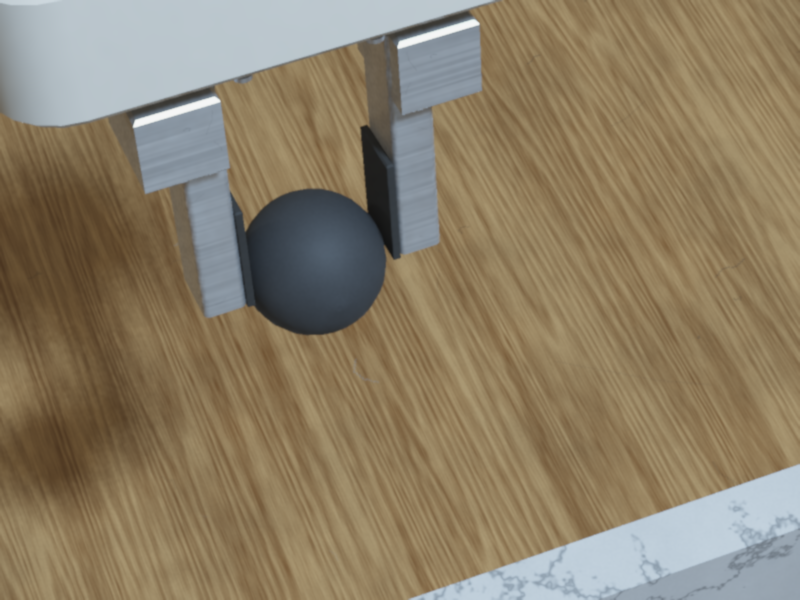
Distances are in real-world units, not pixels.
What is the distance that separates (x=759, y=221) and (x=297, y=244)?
1.389 feet

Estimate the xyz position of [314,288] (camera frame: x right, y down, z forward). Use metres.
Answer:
(-0.022, -0.003, 0.579)

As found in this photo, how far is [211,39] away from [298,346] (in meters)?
0.412

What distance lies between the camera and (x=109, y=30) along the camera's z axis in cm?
49.6

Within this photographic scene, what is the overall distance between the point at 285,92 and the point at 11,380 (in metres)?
0.191

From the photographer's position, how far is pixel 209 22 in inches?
19.92

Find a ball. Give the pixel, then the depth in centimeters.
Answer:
(315, 261), 57.8 centimeters

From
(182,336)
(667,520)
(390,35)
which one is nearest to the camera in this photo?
(390,35)

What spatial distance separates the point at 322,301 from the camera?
22.88 inches

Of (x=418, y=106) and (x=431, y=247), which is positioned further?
(x=431, y=247)

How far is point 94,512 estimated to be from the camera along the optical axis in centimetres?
86.5

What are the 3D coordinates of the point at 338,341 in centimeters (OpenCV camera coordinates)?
(-2.6, 1.7, 91.6)

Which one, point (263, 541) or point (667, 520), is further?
point (263, 541)

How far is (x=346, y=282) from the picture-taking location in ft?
1.907

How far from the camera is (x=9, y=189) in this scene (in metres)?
0.958

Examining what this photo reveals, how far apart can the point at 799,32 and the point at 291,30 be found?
55.5 cm

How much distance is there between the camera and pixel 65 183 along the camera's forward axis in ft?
3.151

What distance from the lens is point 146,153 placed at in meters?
0.531
